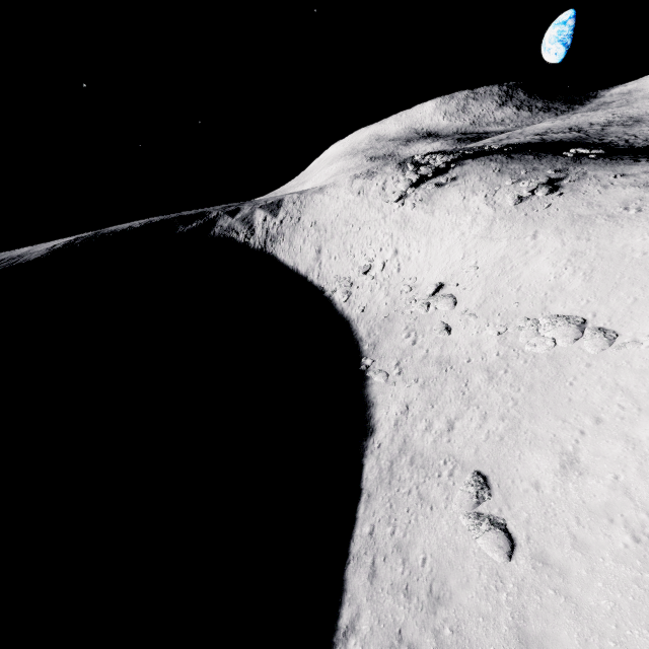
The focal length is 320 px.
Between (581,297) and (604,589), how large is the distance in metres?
14.8

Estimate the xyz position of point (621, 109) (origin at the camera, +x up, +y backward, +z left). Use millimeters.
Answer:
(41359, -62281, -56929)

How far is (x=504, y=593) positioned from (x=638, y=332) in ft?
40.8

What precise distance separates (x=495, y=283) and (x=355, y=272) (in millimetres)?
14538

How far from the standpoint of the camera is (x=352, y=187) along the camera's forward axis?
43500 mm

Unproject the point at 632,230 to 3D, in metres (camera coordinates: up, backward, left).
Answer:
(5.68, -19.66, -18.64)

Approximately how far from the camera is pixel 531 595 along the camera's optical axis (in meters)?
8.28

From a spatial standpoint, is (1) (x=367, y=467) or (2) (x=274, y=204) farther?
(2) (x=274, y=204)

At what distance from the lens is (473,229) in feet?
96.7

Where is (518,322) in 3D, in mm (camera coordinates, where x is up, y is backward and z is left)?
(90, -19297, -11548)

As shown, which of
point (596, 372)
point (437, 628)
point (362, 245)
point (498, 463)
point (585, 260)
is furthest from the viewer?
point (362, 245)

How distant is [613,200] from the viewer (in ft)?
76.6

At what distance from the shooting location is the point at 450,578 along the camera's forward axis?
375 inches

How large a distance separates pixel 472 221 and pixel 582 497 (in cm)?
2591

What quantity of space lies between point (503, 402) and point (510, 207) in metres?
21.3

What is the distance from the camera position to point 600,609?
7414 millimetres

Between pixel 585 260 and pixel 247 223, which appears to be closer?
pixel 585 260

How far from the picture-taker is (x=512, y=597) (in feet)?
27.7

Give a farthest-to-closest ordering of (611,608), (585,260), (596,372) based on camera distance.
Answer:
1. (585,260)
2. (596,372)
3. (611,608)

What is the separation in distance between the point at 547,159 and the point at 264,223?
34.2m

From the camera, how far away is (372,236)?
36312mm

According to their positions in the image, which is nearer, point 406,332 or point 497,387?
point 497,387

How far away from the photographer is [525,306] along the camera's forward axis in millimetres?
20109
